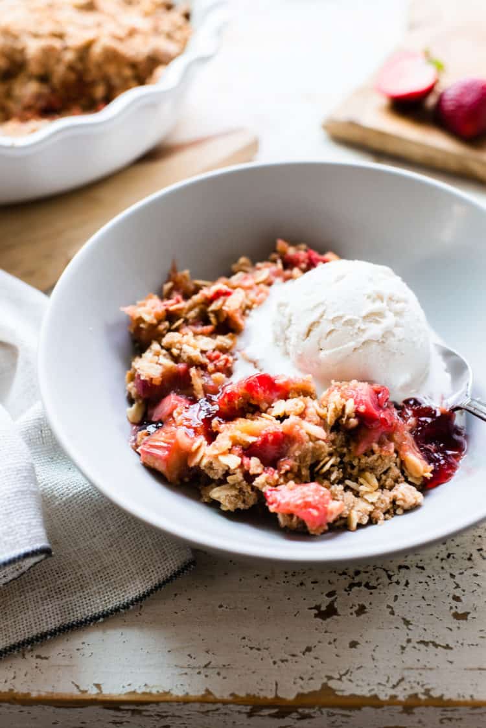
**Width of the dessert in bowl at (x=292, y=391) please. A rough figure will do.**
Something like 0.12 m.

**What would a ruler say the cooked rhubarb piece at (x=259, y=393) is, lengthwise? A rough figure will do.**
I make the cooked rhubarb piece at (x=259, y=393) about 0.03 m.

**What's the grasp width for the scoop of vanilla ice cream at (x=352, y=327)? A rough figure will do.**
It's about 0.06 m across.

